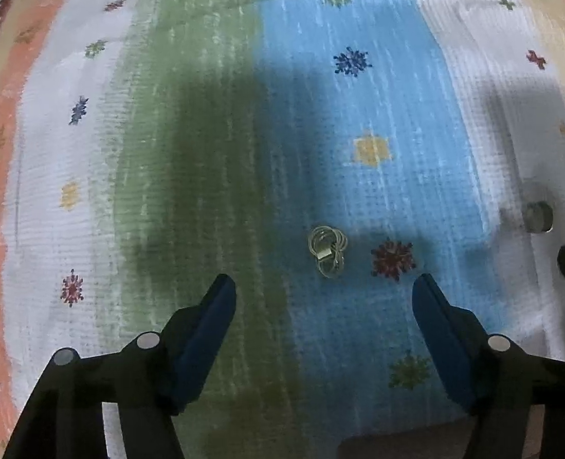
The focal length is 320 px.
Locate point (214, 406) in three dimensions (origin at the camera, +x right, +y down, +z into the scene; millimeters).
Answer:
(-37, 89, 140)

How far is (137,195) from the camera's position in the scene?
0.163m

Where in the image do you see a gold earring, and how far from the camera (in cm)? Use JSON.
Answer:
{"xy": [329, 248], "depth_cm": 15.1}

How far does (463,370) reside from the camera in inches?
2.65

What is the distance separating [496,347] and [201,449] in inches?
5.90

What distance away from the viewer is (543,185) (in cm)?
14.0

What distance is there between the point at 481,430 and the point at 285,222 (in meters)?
0.125

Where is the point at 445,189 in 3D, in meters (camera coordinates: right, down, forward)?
(0.085, -0.020, 0.149)

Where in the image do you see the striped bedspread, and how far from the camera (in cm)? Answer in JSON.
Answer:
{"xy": [215, 67], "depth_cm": 17.4}

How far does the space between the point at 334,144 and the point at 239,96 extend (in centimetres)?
6.2

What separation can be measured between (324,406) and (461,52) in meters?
0.224

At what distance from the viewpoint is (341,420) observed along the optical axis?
0.136 metres

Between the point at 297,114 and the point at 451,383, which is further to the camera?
the point at 297,114

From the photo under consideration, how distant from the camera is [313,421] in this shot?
136 mm

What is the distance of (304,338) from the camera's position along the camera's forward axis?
144 millimetres

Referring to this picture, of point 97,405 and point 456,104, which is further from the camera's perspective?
point 456,104

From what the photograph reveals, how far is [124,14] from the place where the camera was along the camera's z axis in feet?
0.636

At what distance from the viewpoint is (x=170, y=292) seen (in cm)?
15.3

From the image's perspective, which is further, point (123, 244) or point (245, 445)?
point (123, 244)
